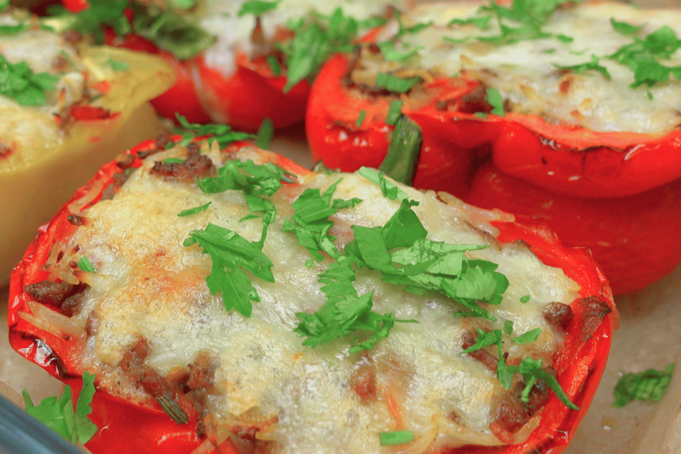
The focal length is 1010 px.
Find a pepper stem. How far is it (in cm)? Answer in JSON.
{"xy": [403, 152], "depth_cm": 19.9}
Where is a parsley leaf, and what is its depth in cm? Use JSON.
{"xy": [665, 50], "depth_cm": 20.5}
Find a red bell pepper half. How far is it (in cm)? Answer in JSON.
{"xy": [191, 72], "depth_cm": 24.6}
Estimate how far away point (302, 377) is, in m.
0.158
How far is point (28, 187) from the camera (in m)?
0.205
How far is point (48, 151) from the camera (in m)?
0.205
